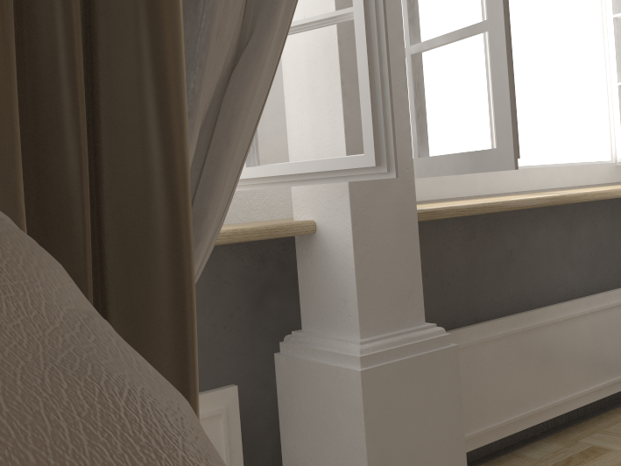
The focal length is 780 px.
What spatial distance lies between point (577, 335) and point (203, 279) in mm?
1384

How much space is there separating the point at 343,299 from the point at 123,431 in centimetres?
150

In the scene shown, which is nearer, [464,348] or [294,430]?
[294,430]

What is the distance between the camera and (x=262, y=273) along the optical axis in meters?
1.94

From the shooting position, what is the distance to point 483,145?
2.72m

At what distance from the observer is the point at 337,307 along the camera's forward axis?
67.1 inches

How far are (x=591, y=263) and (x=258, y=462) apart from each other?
1.54 metres

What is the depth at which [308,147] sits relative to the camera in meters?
1.73

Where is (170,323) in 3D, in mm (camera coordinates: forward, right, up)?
(849, -153, -99)

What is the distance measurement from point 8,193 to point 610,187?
7.96ft

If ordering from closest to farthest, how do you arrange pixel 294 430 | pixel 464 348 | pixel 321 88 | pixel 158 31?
pixel 158 31 → pixel 321 88 → pixel 294 430 → pixel 464 348

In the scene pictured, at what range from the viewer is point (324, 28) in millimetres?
1653

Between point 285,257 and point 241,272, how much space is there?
0.14 metres

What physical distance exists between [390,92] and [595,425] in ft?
5.73

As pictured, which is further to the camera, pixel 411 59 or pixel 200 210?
pixel 411 59

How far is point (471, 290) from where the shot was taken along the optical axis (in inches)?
95.9

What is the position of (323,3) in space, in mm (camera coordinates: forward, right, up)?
(1648, 28, 491)

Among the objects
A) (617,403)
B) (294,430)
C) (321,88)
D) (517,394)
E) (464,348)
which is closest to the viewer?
(321,88)

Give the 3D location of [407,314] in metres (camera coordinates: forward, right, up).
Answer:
(1.75, 0.22, -0.18)

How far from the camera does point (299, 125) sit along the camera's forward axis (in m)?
1.75

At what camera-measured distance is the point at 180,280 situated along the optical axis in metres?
0.85

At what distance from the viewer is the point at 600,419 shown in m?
2.75

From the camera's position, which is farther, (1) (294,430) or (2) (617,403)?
(2) (617,403)
